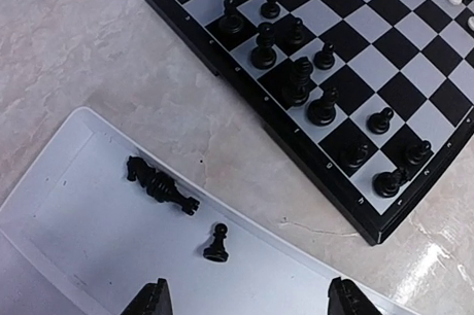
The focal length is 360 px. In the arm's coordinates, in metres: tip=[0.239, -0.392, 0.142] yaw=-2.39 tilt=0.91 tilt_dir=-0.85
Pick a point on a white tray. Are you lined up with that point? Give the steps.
White tray: pixel (76, 239)
Spot straight below the gripper: (240, 291)
Gap right in the picture ≈ -0.112 m
Gap up in the picture ≈ 0.031 m
Picture right, in the arm's axes = (cos(yaw), sin(yaw)) = (cos(-2.39), sin(-2.39)) = (-0.731, -0.683)
Picture up, in the arm's axes = (-sin(yaw), cos(yaw)) = (0.683, -0.731)
Move = gap right × picture right + gap up × picture up = -0.112 × (-0.731, -0.683) + 0.031 × (0.683, -0.731) = (0.103, 0.054) m
New position = tip + move = (0.239, -0.392) + (0.103, 0.054) = (0.342, -0.338) m
Length of the move = √(0.103² + 0.054²) = 0.116 m
Lined up (within 0.02 m)? 0.116 ≥ 0.02, so no
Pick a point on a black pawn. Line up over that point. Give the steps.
Black pawn: pixel (214, 252)
Spot straight below the gripper: (240, 291)
Gap right in the picture ≈ -0.015 m
Gap up in the picture ≈ 0.025 m
Picture right, in the arm's axes = (cos(yaw), sin(yaw)) = (cos(-2.39), sin(-2.39)) = (-0.731, -0.683)
Picture up, in the arm's axes = (-sin(yaw), cos(yaw)) = (0.683, -0.731)
Move = gap right × picture right + gap up × picture up = -0.015 × (-0.731, -0.683) + 0.025 × (0.683, -0.731) = (0.028, -0.008) m
New position = tip + move = (0.239, -0.392) + (0.028, -0.008) = (0.267, -0.400) m
Length of the move = √(0.028² + (-0.008)²) = 0.029 m
Lined up to begin with (within 0.02 m)? 0.029 ≥ 0.02, so no
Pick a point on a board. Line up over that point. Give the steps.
Board: pixel (409, 56)
Spot straight below the gripper: (240, 291)
Gap right in the picture ≈ 0.141 m
Gap up in the picture ≈ 0.168 m
Picture right, in the arm's axes = (cos(yaw), sin(yaw)) = (cos(-2.39), sin(-2.39)) = (-0.731, -0.683)
Picture up, in the arm's axes = (-sin(yaw), cos(yaw)) = (0.683, -0.731)
Move = gap right × picture right + gap up × picture up = 0.141 × (-0.731, -0.683) + 0.168 × (0.683, -0.731) = (0.012, -0.219) m
New position = tip + move = (0.239, -0.392) + (0.012, -0.219) = (0.251, -0.611) m
Length of the move = √(0.012² + (-0.219)²) = 0.219 m
Lined up to begin with (within 0.02 m)? 0.219 ≥ 0.02, so no
